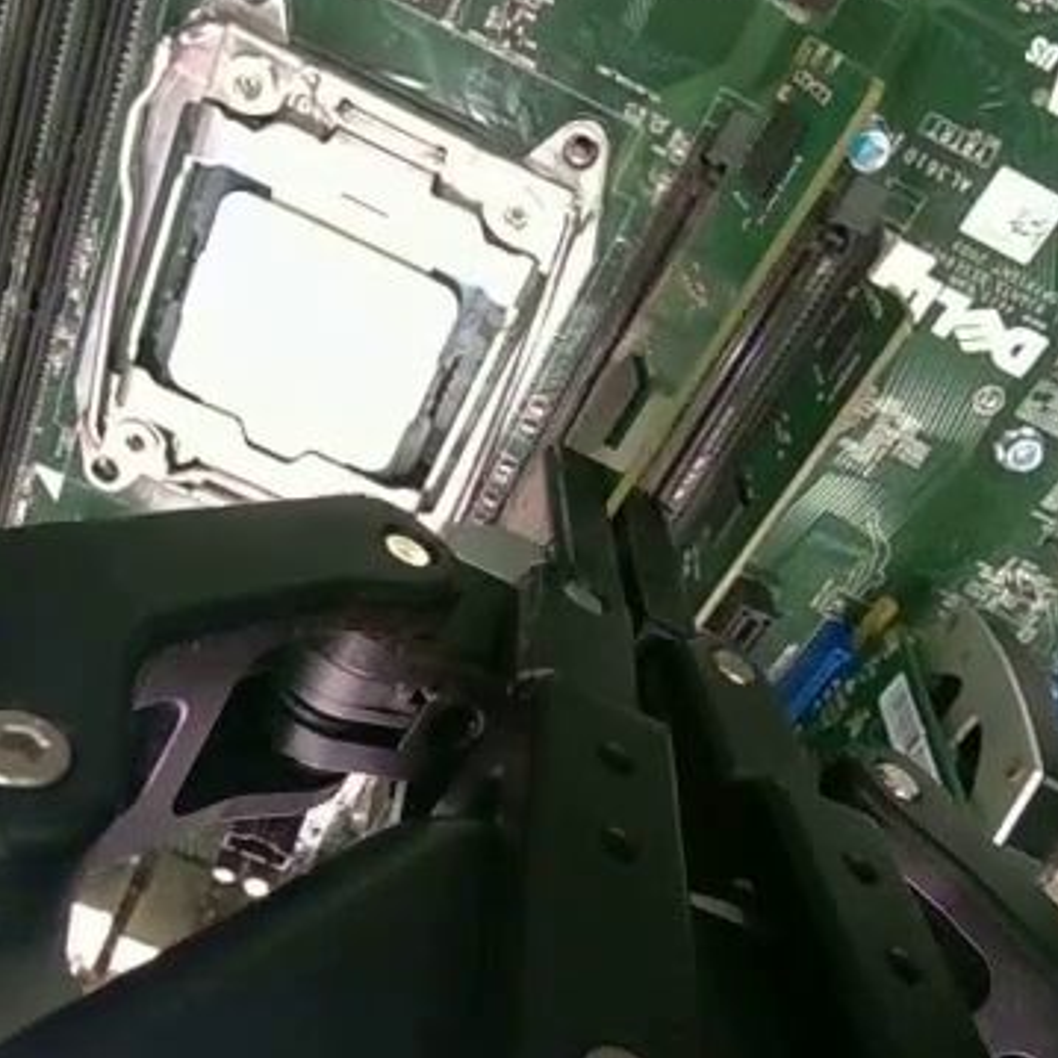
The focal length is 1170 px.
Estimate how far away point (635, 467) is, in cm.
16.3
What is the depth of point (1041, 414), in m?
0.203
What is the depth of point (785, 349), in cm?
20.0
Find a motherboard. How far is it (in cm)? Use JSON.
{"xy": [974, 240], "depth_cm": 18.8}
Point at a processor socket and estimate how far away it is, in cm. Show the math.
Location: (340, 284)
Endpoints: (119, 193), (537, 377)
Apparent size = √((537 - 119)² + (377 - 193)²) = 457 px
True size ≈ 7.7 cm
Depth = focal length × true size / apparent size = 1170 × 7.7 / 457 = 19.7 cm
